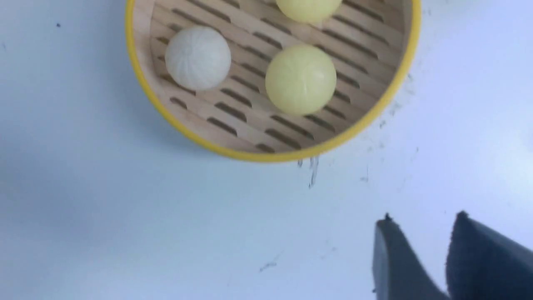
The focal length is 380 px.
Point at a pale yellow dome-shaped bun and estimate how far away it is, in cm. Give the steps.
Pixel: (300, 81)
Opposite edges: (265, 79), (336, 79)
Apparent size = 336 - 265 = 71 px
Actual size ≈ 5.4 cm
Distance = focal length * actual size / apparent size = 380 * 5.4 / 71 = 28.9 cm
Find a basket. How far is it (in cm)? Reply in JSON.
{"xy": [228, 118], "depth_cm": 32.1}
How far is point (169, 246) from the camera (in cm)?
35.7
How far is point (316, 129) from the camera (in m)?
0.312
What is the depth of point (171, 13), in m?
0.326
